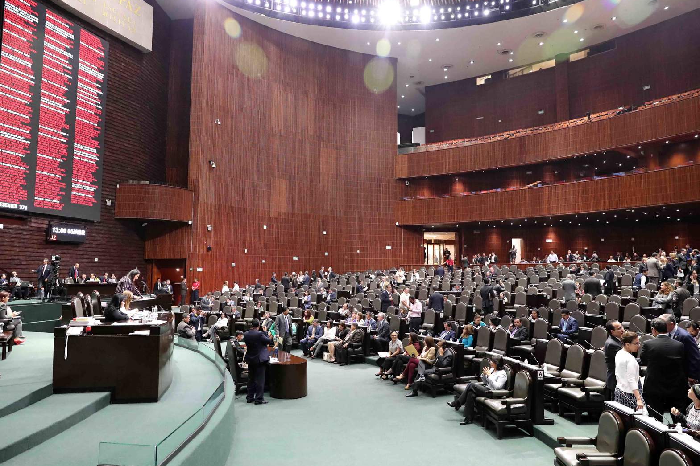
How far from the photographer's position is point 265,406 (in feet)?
24.1

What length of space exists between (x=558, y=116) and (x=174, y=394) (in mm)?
23922

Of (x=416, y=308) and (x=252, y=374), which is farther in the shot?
(x=416, y=308)

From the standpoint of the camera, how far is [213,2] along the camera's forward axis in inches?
765

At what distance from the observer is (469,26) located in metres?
22.0

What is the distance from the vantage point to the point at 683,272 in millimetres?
12671

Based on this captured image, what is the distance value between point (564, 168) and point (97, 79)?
65.8ft

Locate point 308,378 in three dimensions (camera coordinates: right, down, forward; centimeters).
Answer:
(-82, 287, 937)

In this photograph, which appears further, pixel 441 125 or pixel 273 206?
pixel 441 125

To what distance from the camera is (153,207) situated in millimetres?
17307

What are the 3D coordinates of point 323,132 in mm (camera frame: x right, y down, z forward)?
(-1339, -5014, 23847)

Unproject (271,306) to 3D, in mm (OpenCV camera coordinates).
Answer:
(-2414, 2256, 14582)

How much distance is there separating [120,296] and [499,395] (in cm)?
520

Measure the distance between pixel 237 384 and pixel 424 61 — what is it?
21.8 metres

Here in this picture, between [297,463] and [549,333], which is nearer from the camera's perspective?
[297,463]

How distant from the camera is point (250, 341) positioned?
7.67m

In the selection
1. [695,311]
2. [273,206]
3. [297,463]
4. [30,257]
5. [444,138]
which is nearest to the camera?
[297,463]

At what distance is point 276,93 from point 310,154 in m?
3.27

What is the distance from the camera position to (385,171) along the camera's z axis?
2535 cm

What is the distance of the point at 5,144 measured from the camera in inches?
495

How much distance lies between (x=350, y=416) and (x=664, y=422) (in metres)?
3.78

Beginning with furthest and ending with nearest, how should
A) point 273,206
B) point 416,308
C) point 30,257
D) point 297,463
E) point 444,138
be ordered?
point 444,138, point 273,206, point 30,257, point 416,308, point 297,463

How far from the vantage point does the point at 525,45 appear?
23888 millimetres
